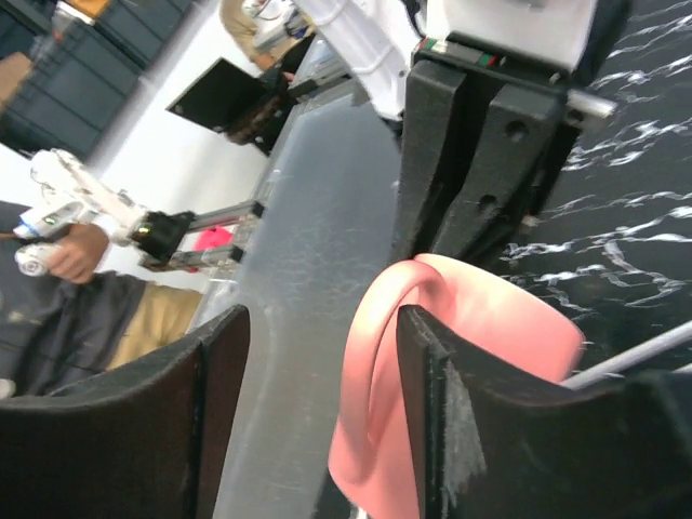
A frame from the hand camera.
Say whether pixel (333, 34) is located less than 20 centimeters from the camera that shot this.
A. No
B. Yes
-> A.
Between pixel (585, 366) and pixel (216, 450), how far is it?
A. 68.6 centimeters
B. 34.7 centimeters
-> B.
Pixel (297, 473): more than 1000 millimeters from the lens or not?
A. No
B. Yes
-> A.
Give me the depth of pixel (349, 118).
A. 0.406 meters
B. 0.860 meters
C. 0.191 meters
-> B.
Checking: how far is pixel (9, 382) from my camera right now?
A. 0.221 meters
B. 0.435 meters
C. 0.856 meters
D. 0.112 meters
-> C.
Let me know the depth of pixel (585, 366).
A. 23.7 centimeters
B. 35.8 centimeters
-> B.
